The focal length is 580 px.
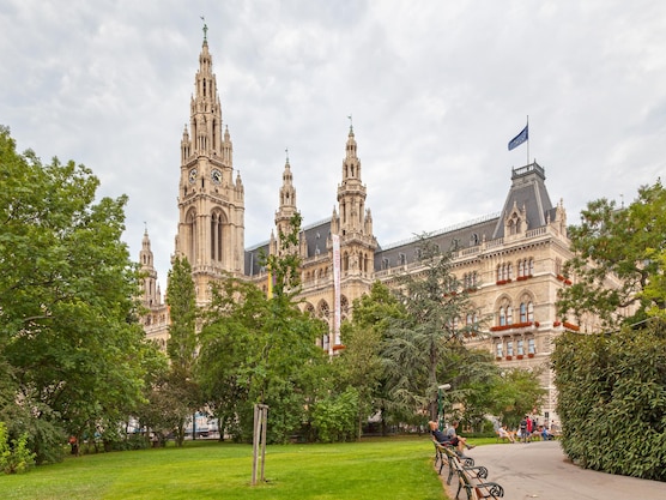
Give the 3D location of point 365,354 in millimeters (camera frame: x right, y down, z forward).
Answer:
(1730, 5467, 30340)

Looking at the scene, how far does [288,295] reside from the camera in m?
14.4

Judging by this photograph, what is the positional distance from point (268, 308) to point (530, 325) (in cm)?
3762

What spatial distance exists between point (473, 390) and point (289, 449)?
1056 centimetres

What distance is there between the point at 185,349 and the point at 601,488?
2966 centimetres

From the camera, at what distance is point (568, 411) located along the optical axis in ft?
51.6

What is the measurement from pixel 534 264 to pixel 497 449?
97.2ft

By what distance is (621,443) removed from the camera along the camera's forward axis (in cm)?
1297

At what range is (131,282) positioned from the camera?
20.4 meters

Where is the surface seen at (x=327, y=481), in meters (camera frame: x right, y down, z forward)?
(-0.11, 4.74, 11.86)

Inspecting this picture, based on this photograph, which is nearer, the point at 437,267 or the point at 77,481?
the point at 77,481

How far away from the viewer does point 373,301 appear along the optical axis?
40.3 meters

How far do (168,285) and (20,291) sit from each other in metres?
25.0

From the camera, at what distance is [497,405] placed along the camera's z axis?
3017 centimetres

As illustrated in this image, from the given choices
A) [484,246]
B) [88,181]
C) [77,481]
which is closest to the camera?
[77,481]

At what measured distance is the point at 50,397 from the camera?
21.5 m

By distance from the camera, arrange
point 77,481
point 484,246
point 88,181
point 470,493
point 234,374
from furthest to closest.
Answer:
point 484,246 > point 234,374 > point 88,181 > point 77,481 > point 470,493

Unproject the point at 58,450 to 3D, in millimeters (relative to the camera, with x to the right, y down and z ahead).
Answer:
(-9042, 6581, 19050)

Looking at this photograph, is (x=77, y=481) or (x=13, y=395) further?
(x=13, y=395)

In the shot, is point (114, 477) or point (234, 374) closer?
point (114, 477)

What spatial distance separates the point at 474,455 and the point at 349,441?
12.2 metres

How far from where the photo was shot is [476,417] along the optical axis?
103 ft

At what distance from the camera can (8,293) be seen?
704 inches
